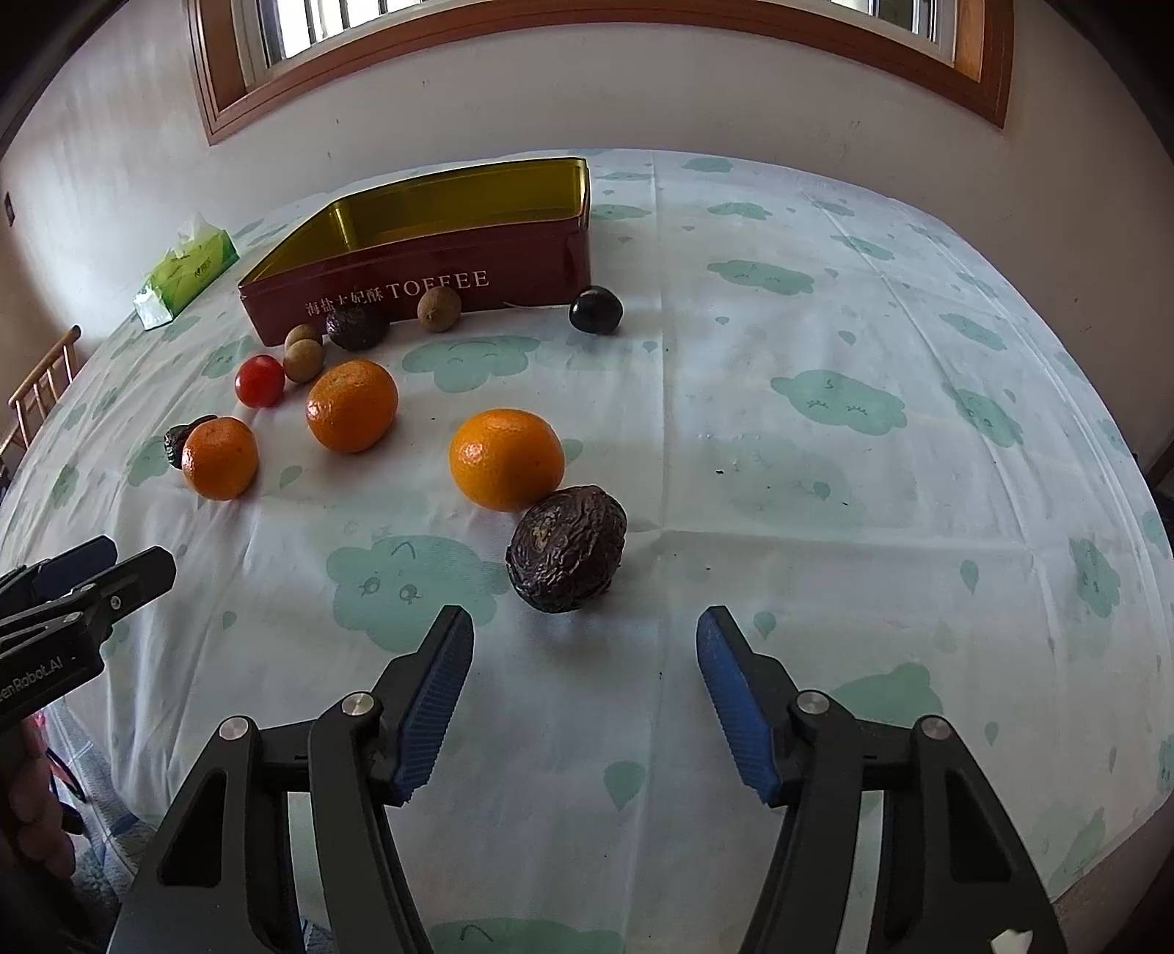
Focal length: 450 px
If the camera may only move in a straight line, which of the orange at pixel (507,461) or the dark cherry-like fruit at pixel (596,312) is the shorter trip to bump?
the orange

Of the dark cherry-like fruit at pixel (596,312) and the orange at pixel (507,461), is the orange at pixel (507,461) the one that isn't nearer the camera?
no

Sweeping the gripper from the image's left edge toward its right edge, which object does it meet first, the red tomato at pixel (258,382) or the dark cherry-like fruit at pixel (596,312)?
the red tomato

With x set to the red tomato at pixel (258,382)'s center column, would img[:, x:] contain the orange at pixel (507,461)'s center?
yes

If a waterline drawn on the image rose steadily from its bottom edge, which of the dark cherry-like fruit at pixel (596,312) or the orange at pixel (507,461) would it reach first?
the orange

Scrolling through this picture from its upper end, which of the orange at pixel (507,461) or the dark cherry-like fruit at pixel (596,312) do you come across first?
the dark cherry-like fruit

